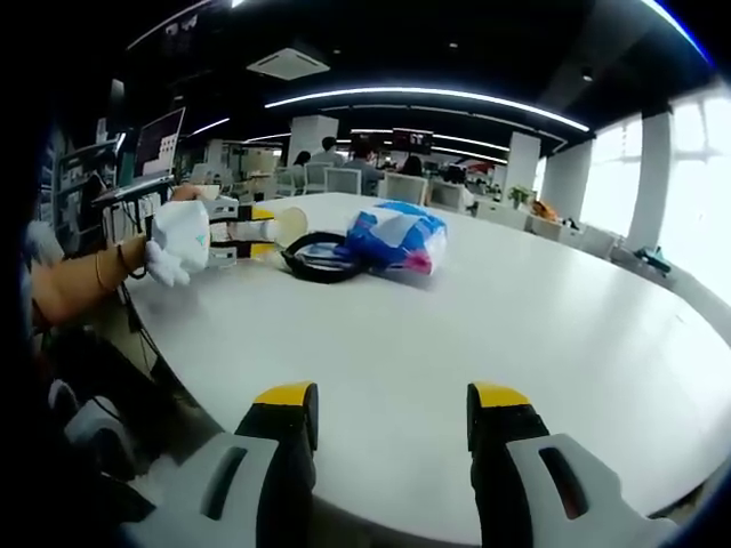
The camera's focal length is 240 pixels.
How far back from the lens is the spot at pixel (x=557, y=402)?
15.1 centimeters from the camera.
How far does the spot at pixel (x=580, y=203) lie from the point of view of this shot?
The camera is 322.0 centimeters from the spot at pixel (x=580, y=203).
I want to know how far the spot at pixel (x=240, y=277) is from the camera.
About 28.3 centimeters from the camera.
